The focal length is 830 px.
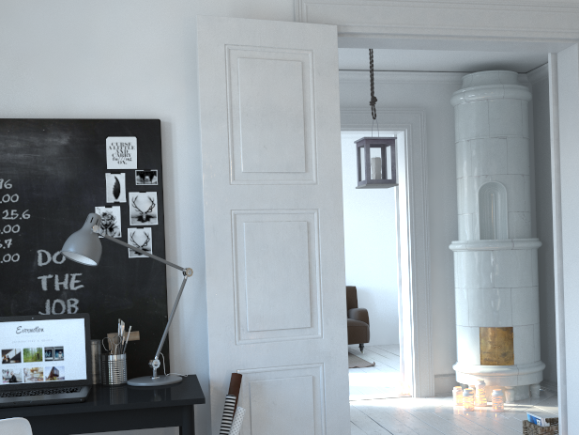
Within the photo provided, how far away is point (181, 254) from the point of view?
3.87 m

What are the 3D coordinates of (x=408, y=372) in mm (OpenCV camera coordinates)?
(1049, 1363, 7216)

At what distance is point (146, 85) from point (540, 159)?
4.47 metres

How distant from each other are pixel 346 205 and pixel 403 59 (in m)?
4.60

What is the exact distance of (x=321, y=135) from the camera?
391cm

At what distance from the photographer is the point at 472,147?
6857 mm

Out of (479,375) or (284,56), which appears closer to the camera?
(284,56)

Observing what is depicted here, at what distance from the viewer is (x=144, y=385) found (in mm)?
3430

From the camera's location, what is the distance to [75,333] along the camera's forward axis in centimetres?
340

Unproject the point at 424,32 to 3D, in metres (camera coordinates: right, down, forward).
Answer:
(0.66, -0.90, 4.08)

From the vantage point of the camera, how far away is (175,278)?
386 centimetres

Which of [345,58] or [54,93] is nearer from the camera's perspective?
[54,93]

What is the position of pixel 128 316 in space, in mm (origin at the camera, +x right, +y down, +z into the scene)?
(-721, 443, 3760)

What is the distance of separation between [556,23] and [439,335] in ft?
11.9

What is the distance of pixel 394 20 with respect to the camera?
4.05 m

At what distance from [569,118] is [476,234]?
256 centimetres

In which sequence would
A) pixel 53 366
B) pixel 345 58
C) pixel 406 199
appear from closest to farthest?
pixel 53 366 < pixel 345 58 < pixel 406 199

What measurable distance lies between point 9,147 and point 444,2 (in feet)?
7.02

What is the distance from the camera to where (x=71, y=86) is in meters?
3.83

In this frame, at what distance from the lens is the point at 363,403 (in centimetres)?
692

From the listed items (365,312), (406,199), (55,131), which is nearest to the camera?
(55,131)

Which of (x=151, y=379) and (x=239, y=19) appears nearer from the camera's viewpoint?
(x=151, y=379)

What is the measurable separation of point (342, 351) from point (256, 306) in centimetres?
47
